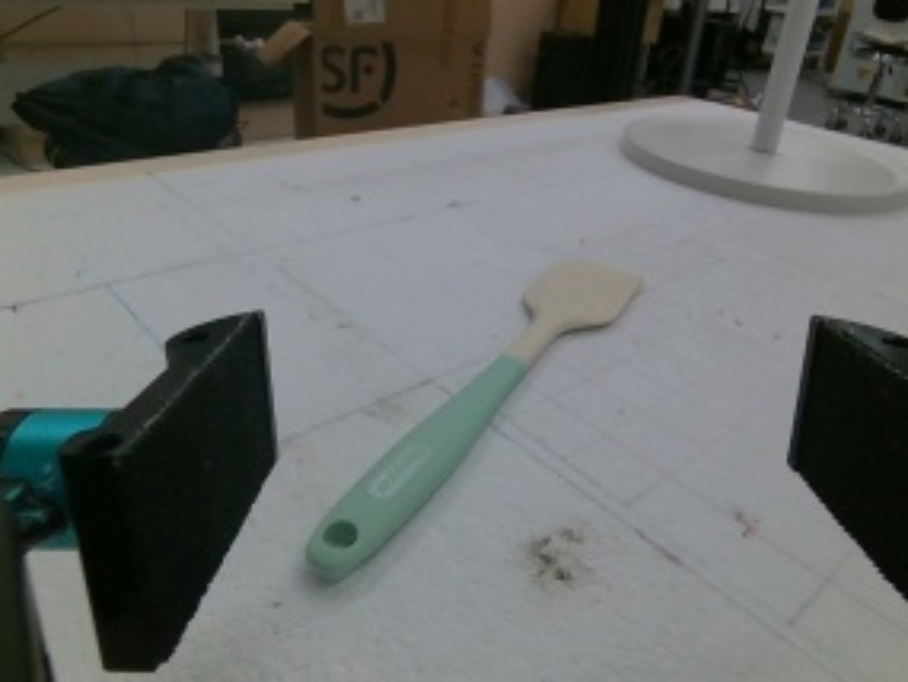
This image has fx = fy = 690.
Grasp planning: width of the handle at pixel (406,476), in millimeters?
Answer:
16 millimeters.
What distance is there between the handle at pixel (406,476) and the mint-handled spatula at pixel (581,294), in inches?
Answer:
5.7 inches.
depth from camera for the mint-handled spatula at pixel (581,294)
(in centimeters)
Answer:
30.7 centimeters.
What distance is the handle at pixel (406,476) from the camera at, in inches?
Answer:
7.6 inches.
